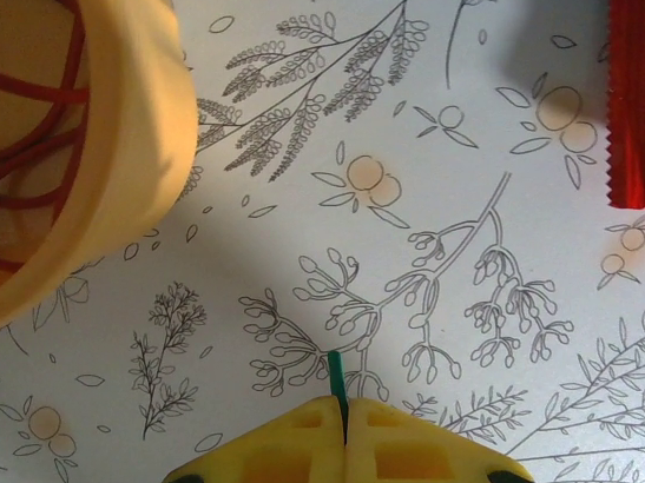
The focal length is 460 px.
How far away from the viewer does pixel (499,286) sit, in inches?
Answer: Roughly 5.3 inches
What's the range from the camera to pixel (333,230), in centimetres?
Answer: Roughly 14.0 centimetres
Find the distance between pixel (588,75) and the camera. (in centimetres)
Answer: Roughly 12.5 centimetres
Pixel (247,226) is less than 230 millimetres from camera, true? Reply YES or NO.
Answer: YES
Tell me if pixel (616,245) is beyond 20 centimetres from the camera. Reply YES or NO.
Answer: NO
